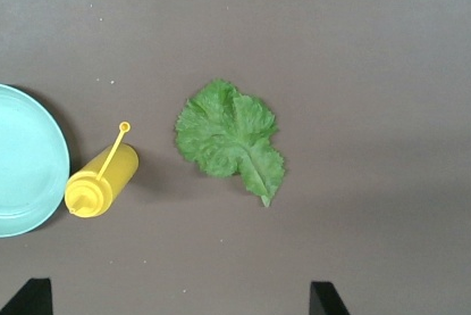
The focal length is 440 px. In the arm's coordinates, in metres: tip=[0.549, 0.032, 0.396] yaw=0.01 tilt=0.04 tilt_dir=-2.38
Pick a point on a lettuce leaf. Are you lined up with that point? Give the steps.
Lettuce leaf: at (225, 126)
Going straight down, the gripper lands at: (211, 135)
Error right in the image ≈ 0.017 m
Error up in the image ≈ 0.011 m
Image right, in the arm's axes = (cos(yaw), sin(yaw)) = (cos(0.01), sin(0.01)) = (1.000, 0.010)
Image up, in the arm's axes = (-sin(yaw), cos(yaw)) = (-0.010, 1.000)
Move = error right × image right + error up × image up = 0.017 × (1.000, 0.010) + 0.011 × (-0.010, 1.000) = (0.017, 0.011) m
Goal = tip + move = (0.549, 0.032) + (0.017, 0.011) = (0.566, 0.043) m
Length of the move = √(0.017² + 0.011²) = 0.02025 m
Lined up (within 0.02 m)? 0.02025 ≥ 0.02, so no
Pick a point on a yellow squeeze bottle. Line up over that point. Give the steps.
Yellow squeeze bottle: at (95, 185)
Going straight down, the gripper lands at: (211, 135)
Error right in the image ≈ -0.105 m
Error up in the image ≈ -0.026 m
Image right, in the arm's axes = (cos(yaw), sin(yaw)) = (cos(0.01), sin(0.01)) = (1.000, 0.010)
Image up, in the arm's axes = (-sin(yaw), cos(yaw)) = (-0.010, 1.000)
Move = error right × image right + error up × image up = -0.105 × (1.000, 0.010) + (-0.026) × (-0.010, 1.000) = (-0.105, -0.027) m
Goal = tip + move = (0.549, 0.032) + (-0.105, -0.027) = (0.444, 0.005) m
Length of the move = √((-0.105)² + (-0.027)²) = 0.108 m
Lined up to begin with (within 0.02 m)? 0.108 ≥ 0.02, so no
